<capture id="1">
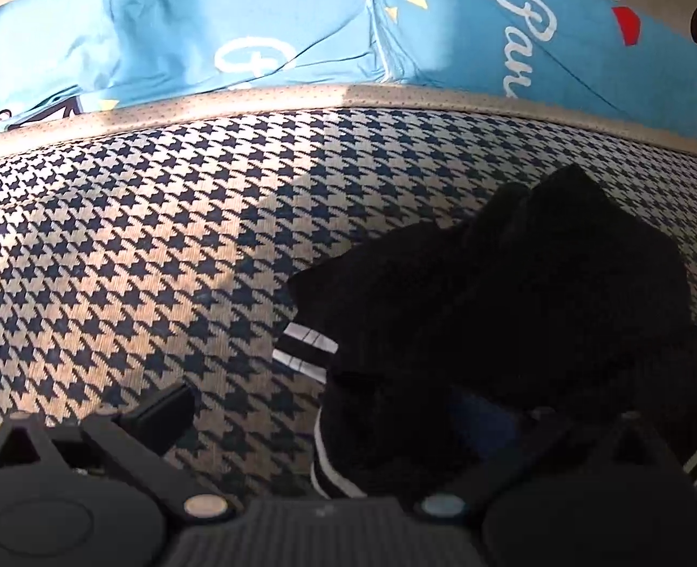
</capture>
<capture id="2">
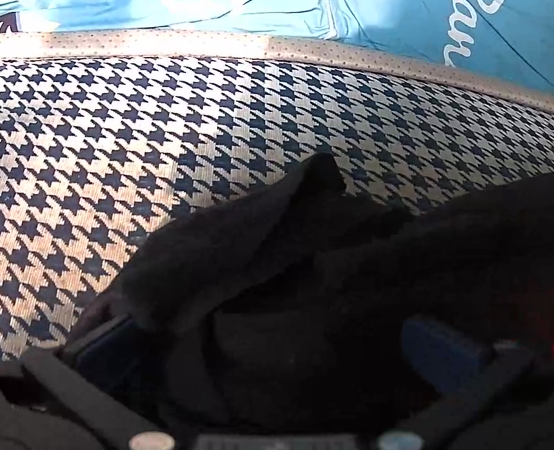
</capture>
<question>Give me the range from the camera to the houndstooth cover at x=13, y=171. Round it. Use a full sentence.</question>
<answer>Looking through the camera, the houndstooth cover at x=13, y=171 is about 26 centimetres away.</answer>
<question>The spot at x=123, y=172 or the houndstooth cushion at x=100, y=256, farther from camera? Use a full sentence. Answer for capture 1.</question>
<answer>Out of the spot at x=123, y=172 and the houndstooth cushion at x=100, y=256, the one further from the camera is the spot at x=123, y=172.</answer>
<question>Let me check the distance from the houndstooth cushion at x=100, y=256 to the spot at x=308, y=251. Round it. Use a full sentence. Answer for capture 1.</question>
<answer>The houndstooth cushion at x=100, y=256 and the spot at x=308, y=251 are 15 centimetres apart.</answer>
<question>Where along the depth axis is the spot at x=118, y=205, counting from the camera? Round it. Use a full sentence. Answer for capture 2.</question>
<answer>The spot at x=118, y=205 sits 26 centimetres from the camera.</answer>
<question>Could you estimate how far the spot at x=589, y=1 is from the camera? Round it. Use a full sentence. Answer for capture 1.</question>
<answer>Seen from the camera, the spot at x=589, y=1 lies at a depth of 33 centimetres.</answer>
